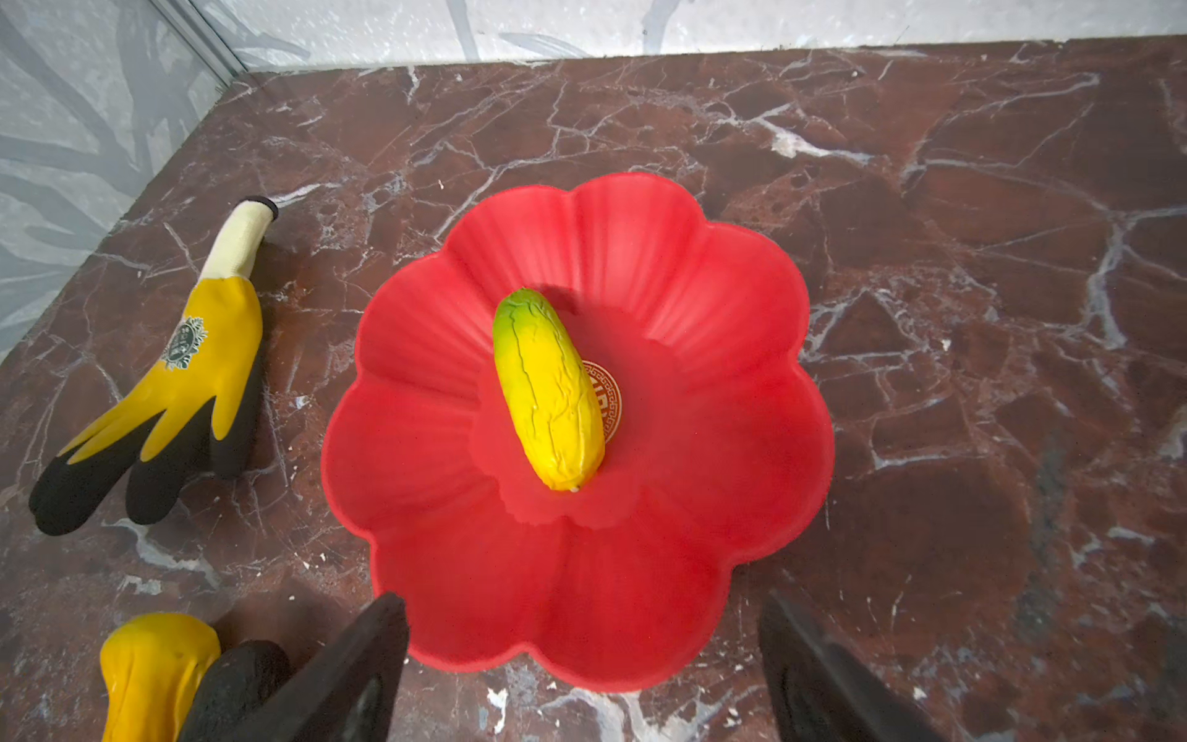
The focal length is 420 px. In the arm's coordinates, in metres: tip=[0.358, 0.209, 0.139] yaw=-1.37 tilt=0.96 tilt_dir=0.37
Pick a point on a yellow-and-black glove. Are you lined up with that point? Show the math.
Yellow-and-black glove: pixel (179, 428)
Where the gripper would land if lowered straight down: (626, 607)
Offset right in the picture ≈ -0.289 m
Offset up in the picture ≈ 0.099 m
Picture right, in the arm's axes = (cos(yaw), sin(yaw)) = (cos(-1.37), sin(-1.37)) = (0.199, -0.980)
Picture up, in the arm's axes = (-sin(yaw), cos(yaw)) = (0.980, 0.199)
Move = offset right × picture right + offset up × picture up = -0.289 × (0.199, -0.980) + 0.099 × (0.980, 0.199) = (0.040, 0.303) m
Goal = tip + move = (0.358, 0.209) + (0.040, 0.303) = (0.398, 0.512) m
Distance to move = √(0.040² + 0.303²) = 0.306 m
Lined up (within 0.02 m)? 0.306 ≥ 0.02, so no
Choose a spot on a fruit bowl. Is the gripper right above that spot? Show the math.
Fruit bowl: pixel (587, 578)
Where the gripper would land if lowered straight down: (626, 607)
Offset right in the picture ≈ -0.020 m
Offset up in the picture ≈ 0.012 m
Picture right, in the arm's axes = (cos(yaw), sin(yaw)) = (cos(-1.37), sin(-1.37)) = (0.199, -0.980)
Picture up, in the arm's axes = (-sin(yaw), cos(yaw)) = (0.980, 0.199)
Move = offset right × picture right + offset up × picture up = -0.020 × (0.199, -0.980) + 0.012 × (0.980, 0.199) = (0.008, 0.022) m
Goal = tip + move = (0.358, 0.209) + (0.008, 0.022) = (0.366, 0.231) m
Distance to move = √(0.008² + 0.022²) = 0.023 m
Lined up (within 0.02 m)? 0.023 ≥ 0.02, so no
